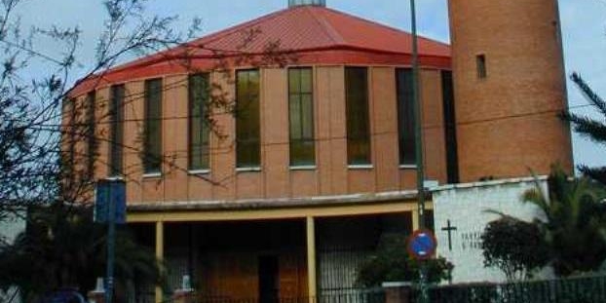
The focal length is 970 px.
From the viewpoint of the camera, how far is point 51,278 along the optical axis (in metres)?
6.35

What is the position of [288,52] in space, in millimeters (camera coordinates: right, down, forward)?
(-72, -510, 4976)

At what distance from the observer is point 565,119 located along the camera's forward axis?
5478 millimetres

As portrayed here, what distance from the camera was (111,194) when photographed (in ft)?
20.8

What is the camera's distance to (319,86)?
32518 mm

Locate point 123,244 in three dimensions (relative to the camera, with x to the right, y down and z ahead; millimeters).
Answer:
(-4933, 2540, 26645)

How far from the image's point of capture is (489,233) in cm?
2573

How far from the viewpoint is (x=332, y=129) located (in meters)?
32.2

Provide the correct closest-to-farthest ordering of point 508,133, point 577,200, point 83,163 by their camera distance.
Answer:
1. point 83,163
2. point 577,200
3. point 508,133

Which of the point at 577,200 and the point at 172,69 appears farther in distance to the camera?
the point at 577,200

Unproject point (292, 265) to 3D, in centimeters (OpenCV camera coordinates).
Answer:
(-35, 385, 3284)

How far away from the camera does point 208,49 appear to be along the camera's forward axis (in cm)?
475

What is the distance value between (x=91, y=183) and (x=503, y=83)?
27148 mm

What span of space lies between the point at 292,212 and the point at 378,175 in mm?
3532

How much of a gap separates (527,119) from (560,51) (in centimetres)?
303

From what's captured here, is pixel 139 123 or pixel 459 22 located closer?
pixel 139 123

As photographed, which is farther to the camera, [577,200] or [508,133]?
[508,133]

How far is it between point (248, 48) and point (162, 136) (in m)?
2.89

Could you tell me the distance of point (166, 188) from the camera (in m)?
32.4

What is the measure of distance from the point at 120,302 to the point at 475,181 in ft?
38.3

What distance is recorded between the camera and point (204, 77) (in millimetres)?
4915

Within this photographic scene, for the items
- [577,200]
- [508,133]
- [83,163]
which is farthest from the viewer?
[508,133]

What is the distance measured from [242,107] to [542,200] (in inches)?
854
